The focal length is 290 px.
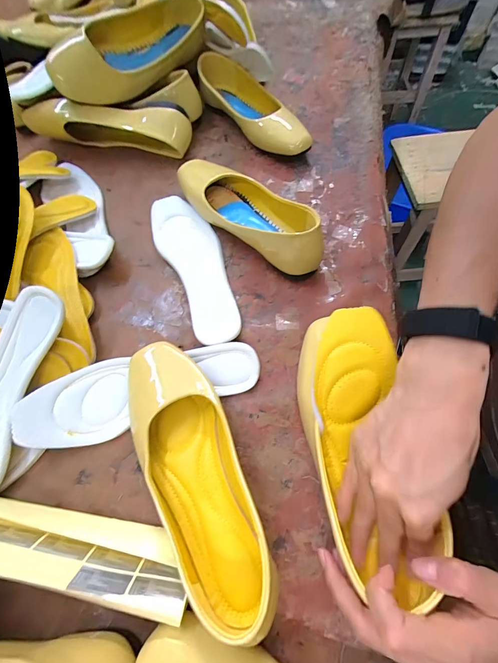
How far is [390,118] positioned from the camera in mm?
1288

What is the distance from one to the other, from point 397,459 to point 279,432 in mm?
119

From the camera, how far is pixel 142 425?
274 mm

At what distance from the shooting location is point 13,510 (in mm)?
260

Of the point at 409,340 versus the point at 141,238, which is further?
the point at 141,238

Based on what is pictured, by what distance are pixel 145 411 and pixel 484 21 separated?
8.061 ft

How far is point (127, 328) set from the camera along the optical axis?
353 mm

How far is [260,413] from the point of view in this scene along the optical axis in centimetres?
29.9

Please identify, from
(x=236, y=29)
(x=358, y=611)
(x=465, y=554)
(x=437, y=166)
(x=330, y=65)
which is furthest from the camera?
(x=437, y=166)

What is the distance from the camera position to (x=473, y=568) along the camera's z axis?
6.96 inches

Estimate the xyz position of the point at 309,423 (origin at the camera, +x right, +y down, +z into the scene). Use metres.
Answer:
(0.057, 0.085, 0.265)

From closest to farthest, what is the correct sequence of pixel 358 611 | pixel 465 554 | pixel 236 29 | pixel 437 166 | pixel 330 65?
1. pixel 358 611
2. pixel 465 554
3. pixel 236 29
4. pixel 330 65
5. pixel 437 166

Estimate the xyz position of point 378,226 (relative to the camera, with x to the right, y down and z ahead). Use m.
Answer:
(0.175, -0.140, 0.387)

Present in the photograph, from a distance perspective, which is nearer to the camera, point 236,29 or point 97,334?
point 97,334

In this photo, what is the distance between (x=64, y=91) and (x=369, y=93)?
1.588ft

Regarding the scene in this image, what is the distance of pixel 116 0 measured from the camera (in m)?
0.704

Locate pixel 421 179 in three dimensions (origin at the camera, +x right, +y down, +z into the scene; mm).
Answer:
(417, -367, 692)

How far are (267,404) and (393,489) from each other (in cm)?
13.9

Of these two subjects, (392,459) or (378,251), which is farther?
(378,251)

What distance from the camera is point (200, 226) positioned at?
405mm

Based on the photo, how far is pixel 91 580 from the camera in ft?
0.711

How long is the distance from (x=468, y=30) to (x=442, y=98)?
0.309 meters

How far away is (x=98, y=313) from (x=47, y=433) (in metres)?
0.142
